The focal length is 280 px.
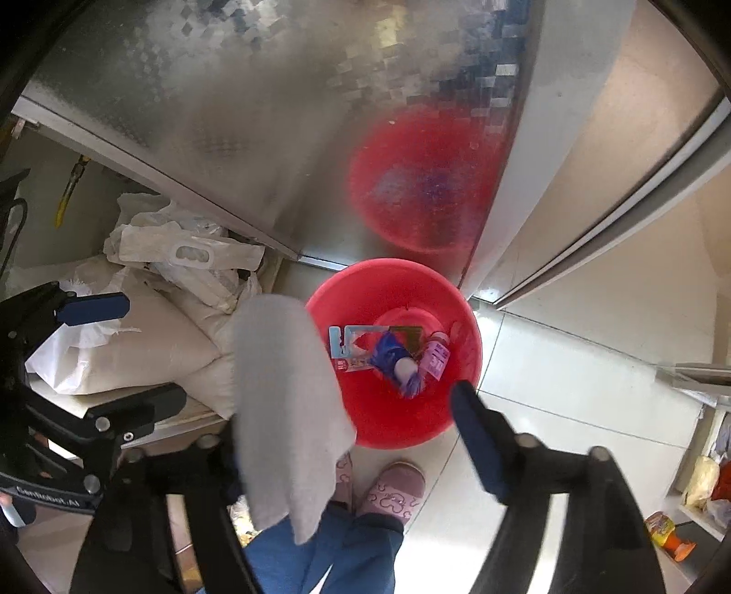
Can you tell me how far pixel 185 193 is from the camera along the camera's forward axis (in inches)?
9.62

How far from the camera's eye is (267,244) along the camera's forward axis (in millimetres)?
419

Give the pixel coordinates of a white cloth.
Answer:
(288,398)

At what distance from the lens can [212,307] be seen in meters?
0.422

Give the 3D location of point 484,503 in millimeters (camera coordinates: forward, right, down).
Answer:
(423, 230, 386)

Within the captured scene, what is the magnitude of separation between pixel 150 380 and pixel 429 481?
0.530 m

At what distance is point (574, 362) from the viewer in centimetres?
41.7

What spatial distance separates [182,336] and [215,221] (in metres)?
0.201

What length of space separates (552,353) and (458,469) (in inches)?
10.91

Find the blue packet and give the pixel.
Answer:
(398, 363)

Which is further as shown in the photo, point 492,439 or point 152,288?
point 152,288

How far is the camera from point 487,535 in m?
0.411

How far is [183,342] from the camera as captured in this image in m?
0.384

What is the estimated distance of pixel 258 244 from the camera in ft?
1.378

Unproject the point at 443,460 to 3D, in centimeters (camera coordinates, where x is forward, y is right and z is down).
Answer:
(45.2, 13.7, 28.0)

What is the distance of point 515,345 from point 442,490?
310 mm

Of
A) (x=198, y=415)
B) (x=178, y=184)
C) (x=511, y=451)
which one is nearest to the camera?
(x=511, y=451)

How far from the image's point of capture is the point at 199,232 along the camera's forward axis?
34.1cm

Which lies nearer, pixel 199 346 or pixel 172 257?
pixel 172 257
